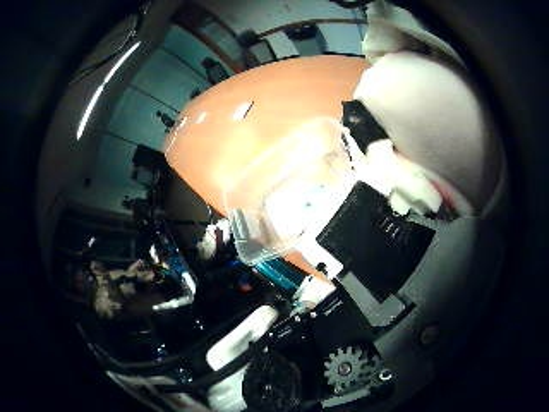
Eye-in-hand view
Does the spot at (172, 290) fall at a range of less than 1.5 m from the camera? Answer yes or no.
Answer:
Yes.
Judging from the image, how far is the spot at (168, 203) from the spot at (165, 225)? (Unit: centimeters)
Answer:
Roughly 324.2 cm.
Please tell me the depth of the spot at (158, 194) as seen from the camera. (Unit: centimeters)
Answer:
Roughly 348.4 cm.
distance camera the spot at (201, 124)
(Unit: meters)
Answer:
Roughly 1.214 m.
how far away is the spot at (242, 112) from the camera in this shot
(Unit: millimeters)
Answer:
Roughly 831 mm.
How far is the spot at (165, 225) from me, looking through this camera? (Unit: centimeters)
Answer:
Roughly 90.6 cm.
